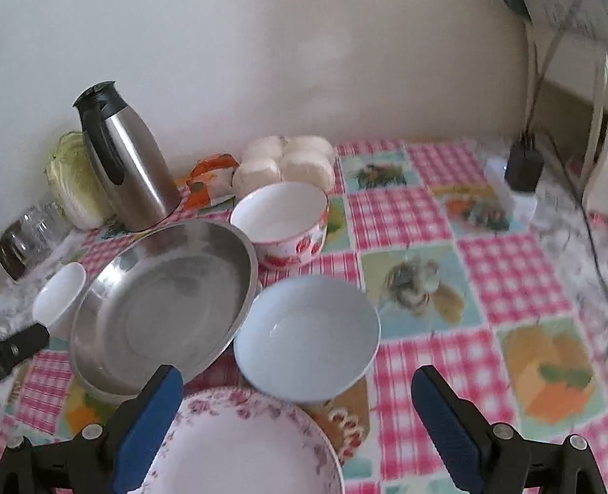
1. camera to the table @ (460, 271) distance pls
I need it in inches. Digits only.
12.0
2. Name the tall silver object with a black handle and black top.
A thermal jug
3. Estimate how far from the lens the surface at (269, 481) is. I need it in inches. Digits only.
7.1
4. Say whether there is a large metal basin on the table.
Yes, there is a large metal basin on the table.
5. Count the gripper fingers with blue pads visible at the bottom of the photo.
Two
6. How far away does the surface at (173, 313) sit from the point where this was shot (inches)? Digits only.
11.7
